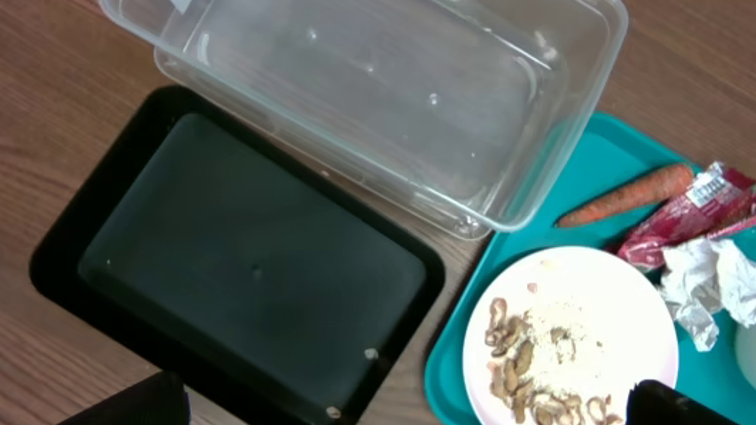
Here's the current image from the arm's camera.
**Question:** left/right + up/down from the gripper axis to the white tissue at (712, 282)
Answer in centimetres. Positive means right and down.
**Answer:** (25.3, 13.1)

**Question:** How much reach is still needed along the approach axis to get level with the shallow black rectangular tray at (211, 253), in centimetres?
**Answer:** 26.4

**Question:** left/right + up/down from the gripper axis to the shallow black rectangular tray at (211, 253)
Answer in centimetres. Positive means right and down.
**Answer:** (-16.3, 11.0)

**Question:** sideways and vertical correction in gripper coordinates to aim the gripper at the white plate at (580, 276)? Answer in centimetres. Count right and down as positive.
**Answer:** (14.9, 13.7)

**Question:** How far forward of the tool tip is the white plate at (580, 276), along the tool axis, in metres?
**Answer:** 0.273

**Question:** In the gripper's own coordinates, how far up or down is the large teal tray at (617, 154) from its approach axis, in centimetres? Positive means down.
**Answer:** 4.6

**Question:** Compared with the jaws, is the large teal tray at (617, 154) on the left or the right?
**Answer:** right

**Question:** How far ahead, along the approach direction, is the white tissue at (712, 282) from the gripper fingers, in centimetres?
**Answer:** 25.4

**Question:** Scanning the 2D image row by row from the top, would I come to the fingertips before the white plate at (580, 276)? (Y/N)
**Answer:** N.

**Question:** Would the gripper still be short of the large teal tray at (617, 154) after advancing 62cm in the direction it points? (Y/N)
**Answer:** N.

